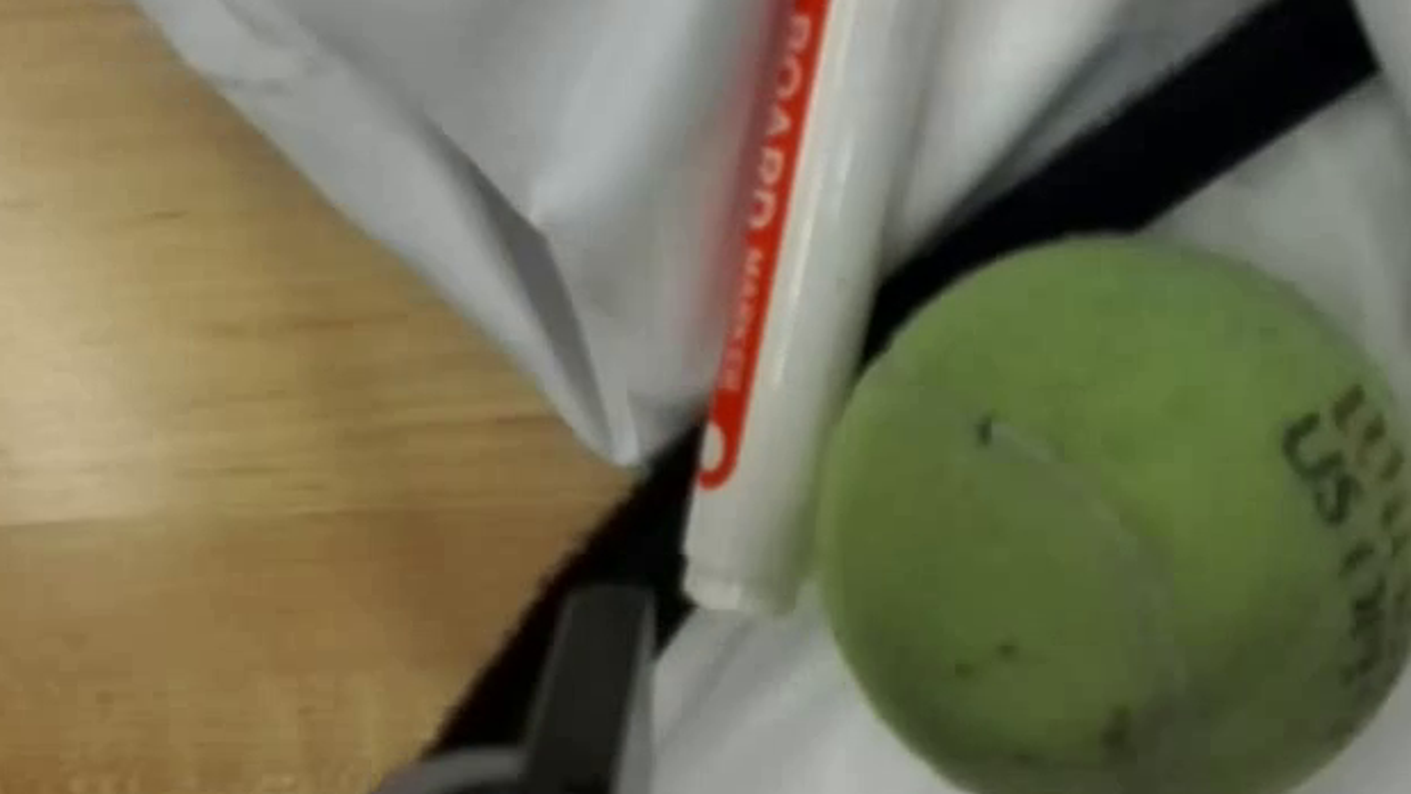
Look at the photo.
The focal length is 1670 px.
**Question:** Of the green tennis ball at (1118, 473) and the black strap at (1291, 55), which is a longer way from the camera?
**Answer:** black strap

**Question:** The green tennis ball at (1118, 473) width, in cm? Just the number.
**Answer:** 5.8

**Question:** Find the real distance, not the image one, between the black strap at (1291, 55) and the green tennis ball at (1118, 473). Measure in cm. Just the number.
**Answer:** 5.5

